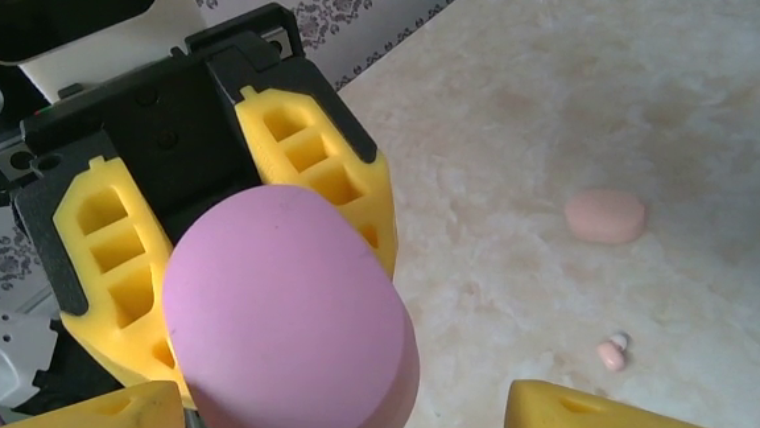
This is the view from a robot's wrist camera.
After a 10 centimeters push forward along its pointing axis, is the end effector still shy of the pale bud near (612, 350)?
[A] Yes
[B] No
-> A
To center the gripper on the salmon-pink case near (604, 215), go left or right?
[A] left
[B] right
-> B
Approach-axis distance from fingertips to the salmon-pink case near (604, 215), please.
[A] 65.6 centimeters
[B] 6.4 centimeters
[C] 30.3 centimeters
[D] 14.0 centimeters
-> C
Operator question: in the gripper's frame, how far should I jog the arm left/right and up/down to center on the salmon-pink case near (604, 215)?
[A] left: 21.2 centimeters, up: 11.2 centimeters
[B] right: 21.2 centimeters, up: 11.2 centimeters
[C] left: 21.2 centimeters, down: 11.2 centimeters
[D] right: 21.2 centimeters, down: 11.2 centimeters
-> D
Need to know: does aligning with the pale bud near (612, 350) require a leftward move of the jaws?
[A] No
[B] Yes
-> A
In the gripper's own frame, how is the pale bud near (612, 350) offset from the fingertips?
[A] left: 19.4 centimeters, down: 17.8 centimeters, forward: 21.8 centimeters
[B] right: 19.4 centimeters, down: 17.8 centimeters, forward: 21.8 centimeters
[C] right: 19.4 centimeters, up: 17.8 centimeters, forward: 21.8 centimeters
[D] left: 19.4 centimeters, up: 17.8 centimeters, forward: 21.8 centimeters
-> B
